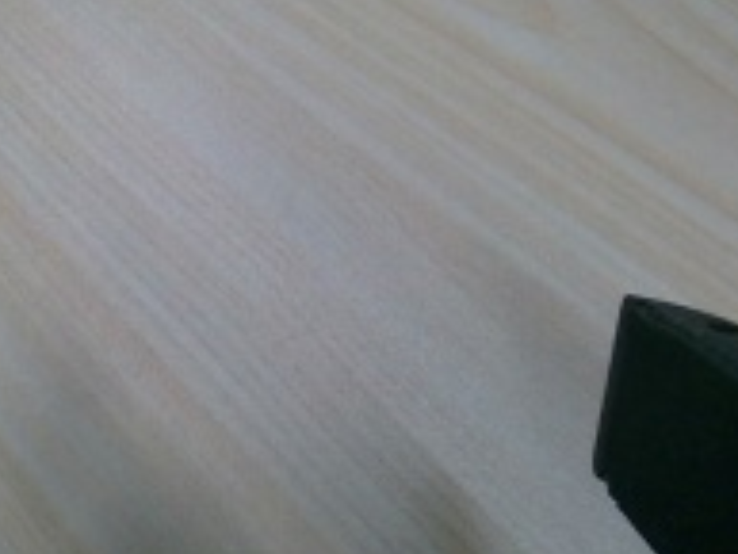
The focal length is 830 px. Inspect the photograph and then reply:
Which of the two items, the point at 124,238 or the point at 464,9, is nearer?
the point at 124,238

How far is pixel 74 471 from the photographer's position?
0.124 m

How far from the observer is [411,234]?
0.153m

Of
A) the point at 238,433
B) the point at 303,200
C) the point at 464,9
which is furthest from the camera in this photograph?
the point at 464,9

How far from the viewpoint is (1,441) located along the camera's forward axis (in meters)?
0.123

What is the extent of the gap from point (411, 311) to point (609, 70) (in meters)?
0.069

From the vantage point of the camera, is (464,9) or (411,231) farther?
(464,9)

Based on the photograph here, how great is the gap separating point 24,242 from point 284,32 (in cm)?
6.8

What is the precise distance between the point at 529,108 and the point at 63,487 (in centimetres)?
11.1

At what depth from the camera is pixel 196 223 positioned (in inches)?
5.74

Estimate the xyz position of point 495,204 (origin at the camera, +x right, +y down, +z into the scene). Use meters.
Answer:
(0.022, -0.013, 0.158)

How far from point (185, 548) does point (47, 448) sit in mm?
27

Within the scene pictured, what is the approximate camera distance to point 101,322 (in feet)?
0.441

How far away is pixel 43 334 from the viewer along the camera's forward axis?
132 mm

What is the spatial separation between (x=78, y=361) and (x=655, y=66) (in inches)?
5.00

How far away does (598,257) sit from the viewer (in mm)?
158

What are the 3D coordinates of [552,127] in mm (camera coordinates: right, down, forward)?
(34, -28, 168)

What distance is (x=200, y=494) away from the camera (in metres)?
0.126

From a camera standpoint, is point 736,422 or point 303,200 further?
point 303,200

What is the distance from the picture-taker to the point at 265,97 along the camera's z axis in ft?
0.525

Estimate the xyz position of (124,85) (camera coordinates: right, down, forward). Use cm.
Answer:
(-4.7, -3.7, 15.5)

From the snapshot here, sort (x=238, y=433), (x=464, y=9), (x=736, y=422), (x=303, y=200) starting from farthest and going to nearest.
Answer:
1. (x=464, y=9)
2. (x=303, y=200)
3. (x=238, y=433)
4. (x=736, y=422)
